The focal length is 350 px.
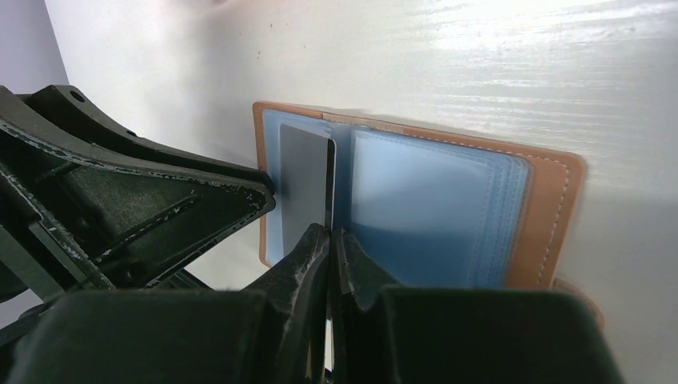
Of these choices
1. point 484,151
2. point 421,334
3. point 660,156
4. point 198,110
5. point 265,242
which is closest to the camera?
point 421,334

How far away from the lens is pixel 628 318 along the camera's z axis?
0.332 feet

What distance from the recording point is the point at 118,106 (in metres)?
0.367

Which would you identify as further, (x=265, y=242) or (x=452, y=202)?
(x=265, y=242)

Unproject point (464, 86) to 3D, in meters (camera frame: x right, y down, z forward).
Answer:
(0.043, -0.035, 0.116)

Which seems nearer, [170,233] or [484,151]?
[484,151]

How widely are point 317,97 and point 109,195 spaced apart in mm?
102

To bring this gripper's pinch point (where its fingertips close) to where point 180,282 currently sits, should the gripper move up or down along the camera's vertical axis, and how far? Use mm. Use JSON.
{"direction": "down", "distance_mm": 76}

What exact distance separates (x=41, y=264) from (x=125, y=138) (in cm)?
7.0

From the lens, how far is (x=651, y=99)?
85 millimetres

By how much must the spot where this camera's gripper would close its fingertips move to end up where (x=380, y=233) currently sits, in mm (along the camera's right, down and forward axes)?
(22, 1, 4)

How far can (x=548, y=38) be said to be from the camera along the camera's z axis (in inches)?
3.79

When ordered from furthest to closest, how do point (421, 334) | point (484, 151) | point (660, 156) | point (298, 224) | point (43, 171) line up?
point (298, 224) > point (43, 171) > point (484, 151) > point (660, 156) > point (421, 334)

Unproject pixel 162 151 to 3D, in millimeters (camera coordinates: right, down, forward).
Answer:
(-91, -20, 180)

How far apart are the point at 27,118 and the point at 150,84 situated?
0.566 feet

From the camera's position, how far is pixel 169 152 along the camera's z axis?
182 millimetres

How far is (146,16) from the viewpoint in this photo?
0.264 metres

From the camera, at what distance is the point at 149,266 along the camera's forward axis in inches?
6.39

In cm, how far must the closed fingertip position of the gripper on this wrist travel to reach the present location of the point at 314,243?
3.2

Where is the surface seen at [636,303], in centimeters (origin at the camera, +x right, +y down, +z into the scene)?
(8.7, 3.3, 9.9)

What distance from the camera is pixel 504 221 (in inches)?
4.56

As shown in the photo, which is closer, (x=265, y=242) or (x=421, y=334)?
(x=421, y=334)

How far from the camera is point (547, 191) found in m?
0.106

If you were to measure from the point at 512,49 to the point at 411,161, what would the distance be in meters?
0.050

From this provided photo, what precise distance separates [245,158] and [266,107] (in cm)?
4.5

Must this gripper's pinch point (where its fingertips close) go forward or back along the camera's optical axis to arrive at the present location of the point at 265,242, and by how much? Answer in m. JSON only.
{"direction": "forward", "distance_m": 0.076}

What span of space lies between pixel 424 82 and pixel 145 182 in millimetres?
126
